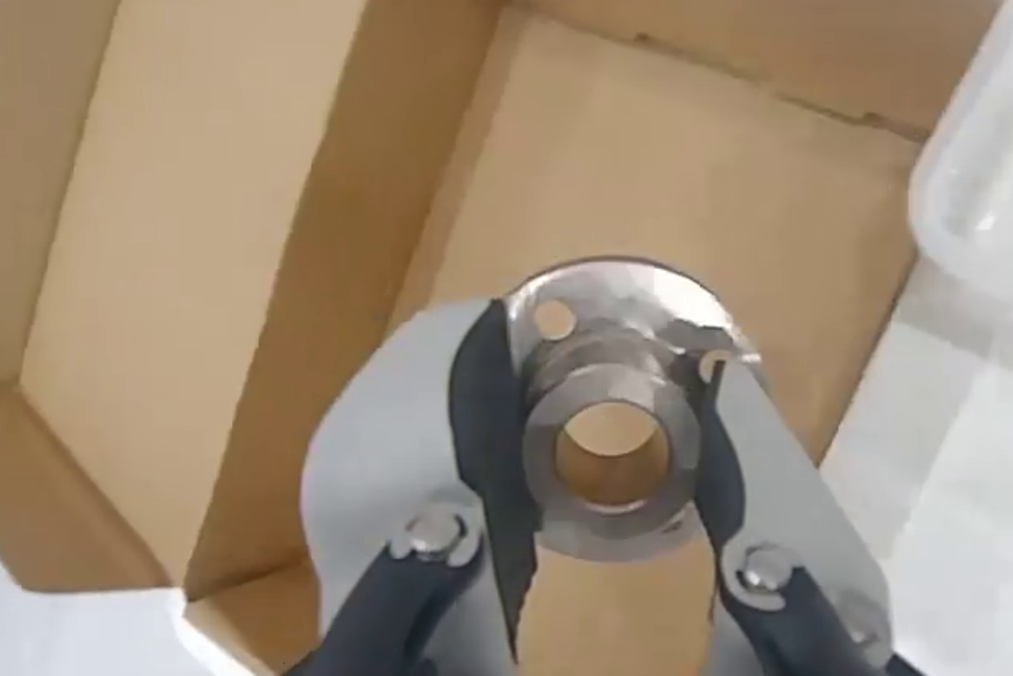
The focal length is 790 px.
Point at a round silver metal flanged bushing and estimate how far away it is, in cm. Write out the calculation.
Location: (615, 347)
Opposite edges: (624, 260), (656, 555)
Size in pixels = sqrt((656 - 624)**2 + (555 - 260)**2) = 297 px
True size ~ 5.2 cm
Distance = focal length * true size / size in pixels = 790 * 5.2 / 297 = 13.8 cm
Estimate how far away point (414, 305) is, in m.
0.35
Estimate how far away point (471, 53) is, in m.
0.33
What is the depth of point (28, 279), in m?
0.40
